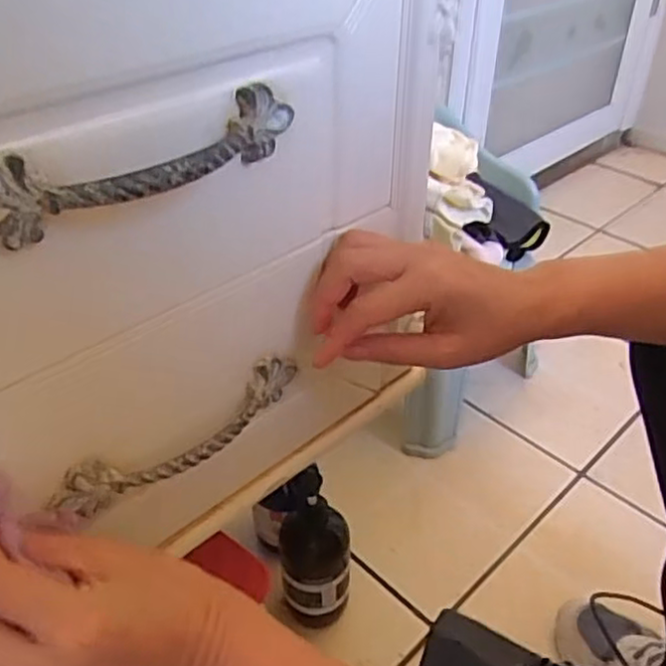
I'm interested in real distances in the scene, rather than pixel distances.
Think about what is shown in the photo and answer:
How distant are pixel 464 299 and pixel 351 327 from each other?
0.212ft

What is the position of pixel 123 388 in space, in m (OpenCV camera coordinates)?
(-0.106, 0.028, 0.345)

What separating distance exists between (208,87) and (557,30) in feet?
4.149

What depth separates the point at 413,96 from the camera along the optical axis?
0.413 meters

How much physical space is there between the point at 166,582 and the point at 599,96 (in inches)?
65.85

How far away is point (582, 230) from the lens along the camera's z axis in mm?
1455

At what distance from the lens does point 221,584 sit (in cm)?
32.9

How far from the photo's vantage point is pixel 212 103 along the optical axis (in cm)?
31.1

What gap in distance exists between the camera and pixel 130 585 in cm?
29.8

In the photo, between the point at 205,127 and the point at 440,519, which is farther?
the point at 440,519

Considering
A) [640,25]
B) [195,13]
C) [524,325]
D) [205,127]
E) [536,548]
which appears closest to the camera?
[195,13]

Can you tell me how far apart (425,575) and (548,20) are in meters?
1.087

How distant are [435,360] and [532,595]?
1.638ft

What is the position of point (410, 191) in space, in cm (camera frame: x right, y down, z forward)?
(5.0, -9.2, 44.3)

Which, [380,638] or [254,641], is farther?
[380,638]

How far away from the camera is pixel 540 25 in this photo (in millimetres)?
1311

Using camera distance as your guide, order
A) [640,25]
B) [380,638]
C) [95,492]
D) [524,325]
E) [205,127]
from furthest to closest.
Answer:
[640,25], [380,638], [524,325], [95,492], [205,127]

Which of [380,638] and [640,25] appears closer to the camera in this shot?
[380,638]

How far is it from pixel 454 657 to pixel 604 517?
2.254 feet

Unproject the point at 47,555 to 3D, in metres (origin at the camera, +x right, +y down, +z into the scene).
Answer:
(-0.130, 0.101, 0.311)

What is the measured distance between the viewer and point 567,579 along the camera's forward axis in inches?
30.98

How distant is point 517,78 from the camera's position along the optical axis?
54.10 inches

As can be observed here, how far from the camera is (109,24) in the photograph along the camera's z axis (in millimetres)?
260
